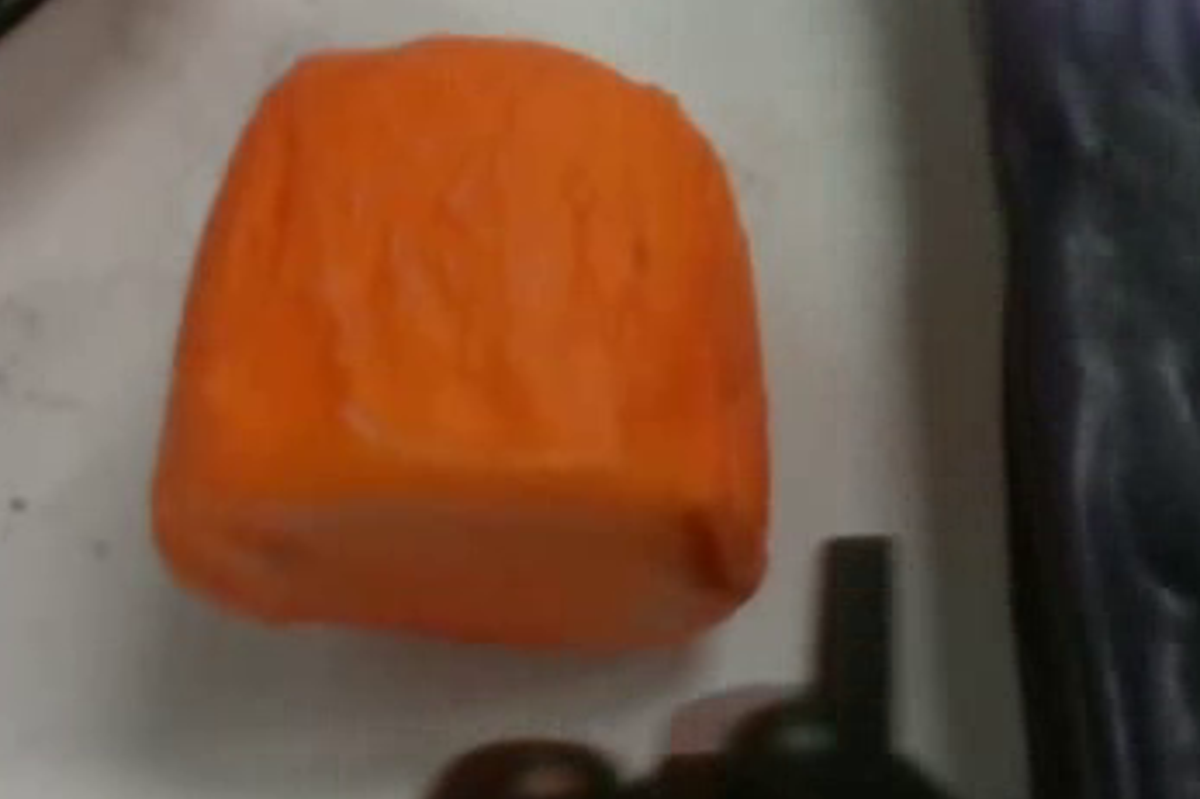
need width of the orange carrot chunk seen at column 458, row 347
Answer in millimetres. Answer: Around 55 millimetres, I'd say.
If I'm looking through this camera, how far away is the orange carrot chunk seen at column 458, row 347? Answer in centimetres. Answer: I'd say 19.1 centimetres.
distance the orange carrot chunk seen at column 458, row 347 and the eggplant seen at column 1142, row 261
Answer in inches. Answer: 2.7 inches
